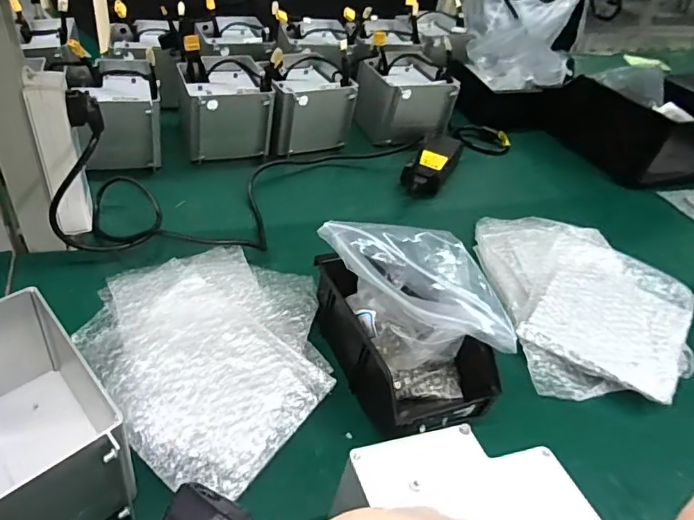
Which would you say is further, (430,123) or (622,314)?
(430,123)

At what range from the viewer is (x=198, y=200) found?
0.667 m

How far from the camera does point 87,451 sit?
0.279m

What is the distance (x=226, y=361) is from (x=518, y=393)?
0.276m

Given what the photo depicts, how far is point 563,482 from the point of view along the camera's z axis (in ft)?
1.072

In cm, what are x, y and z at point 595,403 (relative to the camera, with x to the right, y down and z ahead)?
(22.7, 13.4, 52.1)

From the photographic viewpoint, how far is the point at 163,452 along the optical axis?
1.228ft

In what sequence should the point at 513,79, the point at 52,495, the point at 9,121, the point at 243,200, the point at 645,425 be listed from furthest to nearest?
the point at 513,79
the point at 243,200
the point at 645,425
the point at 9,121
the point at 52,495

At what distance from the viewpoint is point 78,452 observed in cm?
27.2

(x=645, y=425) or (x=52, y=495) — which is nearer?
(x=52, y=495)

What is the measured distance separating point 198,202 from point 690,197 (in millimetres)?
762

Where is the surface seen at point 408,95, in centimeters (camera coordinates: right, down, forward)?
(9.0, -26.4, 80.3)

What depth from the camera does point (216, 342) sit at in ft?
1.452

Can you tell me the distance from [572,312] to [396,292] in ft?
0.817

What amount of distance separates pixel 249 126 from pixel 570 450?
1.789ft

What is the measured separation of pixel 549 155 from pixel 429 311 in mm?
600

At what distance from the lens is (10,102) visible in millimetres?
396

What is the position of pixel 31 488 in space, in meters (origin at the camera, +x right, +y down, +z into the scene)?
(-0.179, 0.129, 0.256)

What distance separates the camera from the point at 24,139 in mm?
422

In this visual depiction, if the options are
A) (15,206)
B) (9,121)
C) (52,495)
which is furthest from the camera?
(15,206)

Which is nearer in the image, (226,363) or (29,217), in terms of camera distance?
(226,363)

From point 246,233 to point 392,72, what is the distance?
45.7 centimetres

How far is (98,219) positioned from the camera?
0.562 metres
